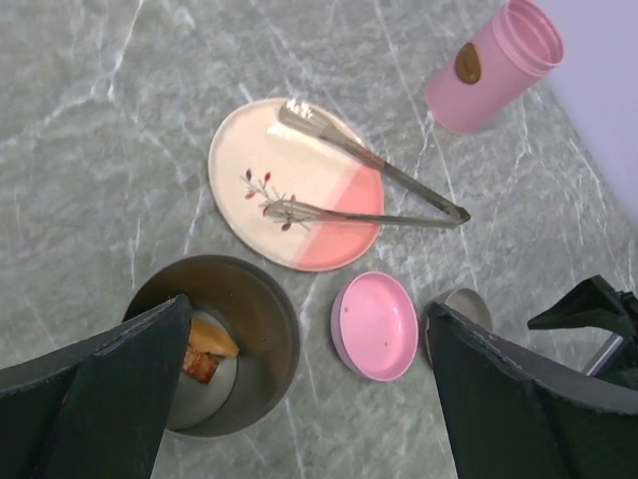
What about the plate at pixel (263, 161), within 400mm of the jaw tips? yes
